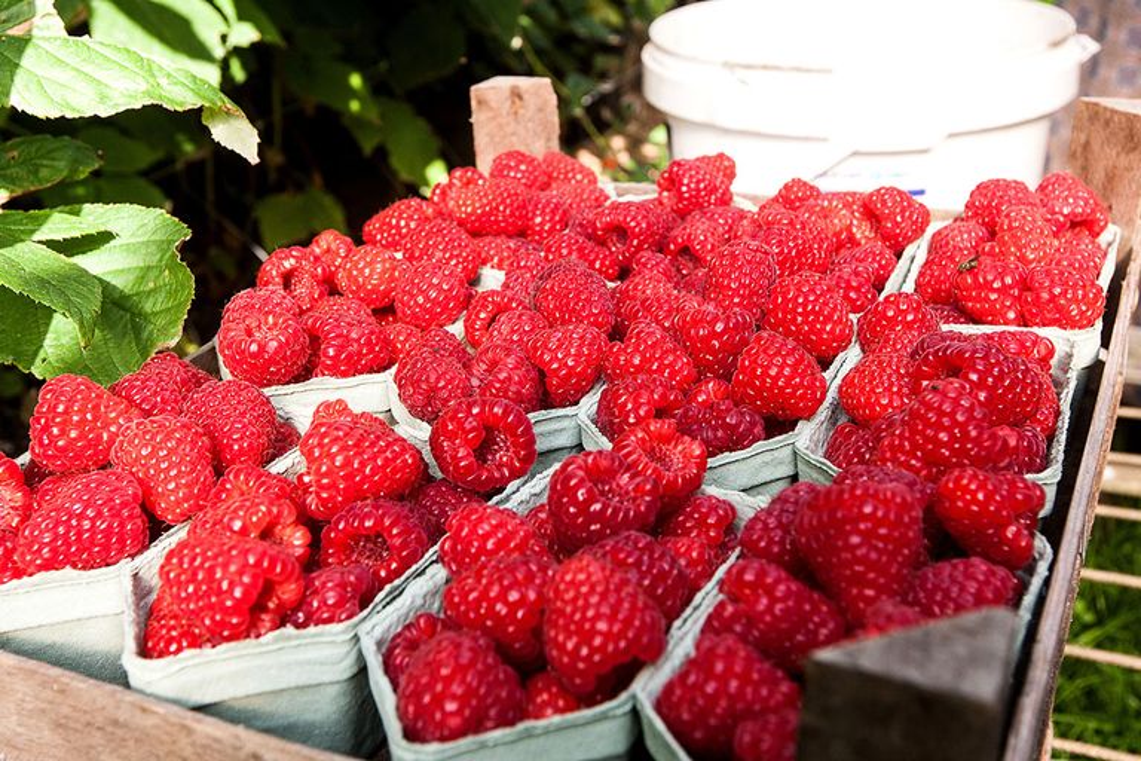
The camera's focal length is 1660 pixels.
Prompt: Let me know the depth of the green leaf at (297, 216). Use centimeters. Round it. Write numbers in words.
Response: One hundred five centimetres

